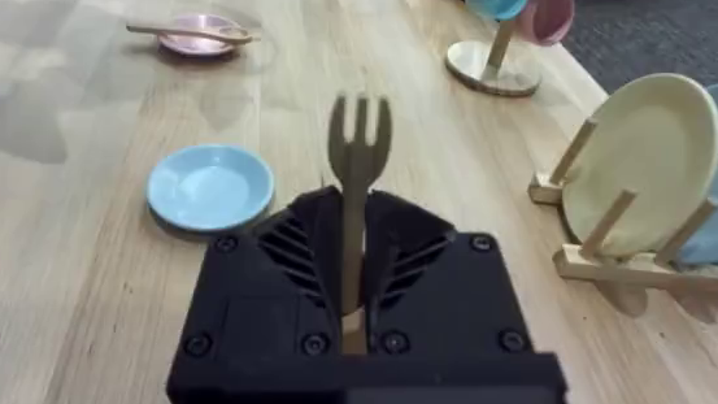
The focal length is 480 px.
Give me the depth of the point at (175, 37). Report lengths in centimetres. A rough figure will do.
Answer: 44 centimetres
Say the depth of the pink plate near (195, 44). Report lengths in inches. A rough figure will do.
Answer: 17 inches
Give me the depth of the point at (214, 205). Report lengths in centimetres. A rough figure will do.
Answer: 30 centimetres
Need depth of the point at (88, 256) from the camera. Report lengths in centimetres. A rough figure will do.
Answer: 26 centimetres
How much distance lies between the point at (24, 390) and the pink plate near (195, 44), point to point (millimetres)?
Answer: 331 millimetres
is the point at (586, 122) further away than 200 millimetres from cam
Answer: Yep
